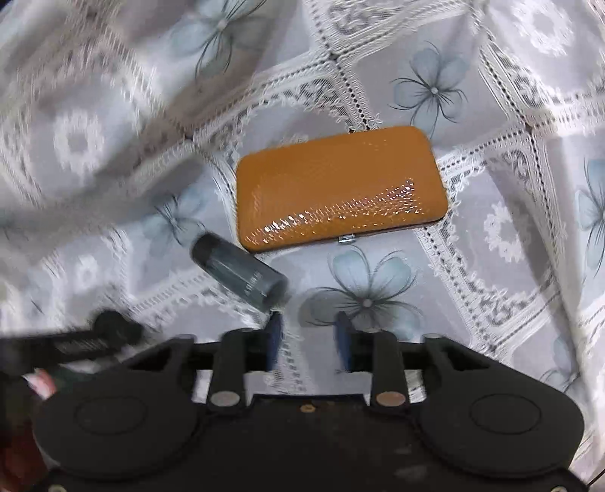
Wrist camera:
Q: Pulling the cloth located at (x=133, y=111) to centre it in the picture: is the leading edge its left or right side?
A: Right
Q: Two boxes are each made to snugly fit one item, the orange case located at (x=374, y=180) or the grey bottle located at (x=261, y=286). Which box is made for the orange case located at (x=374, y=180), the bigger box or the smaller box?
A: The bigger box
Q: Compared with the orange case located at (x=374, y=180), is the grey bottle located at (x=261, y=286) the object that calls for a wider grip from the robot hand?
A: No
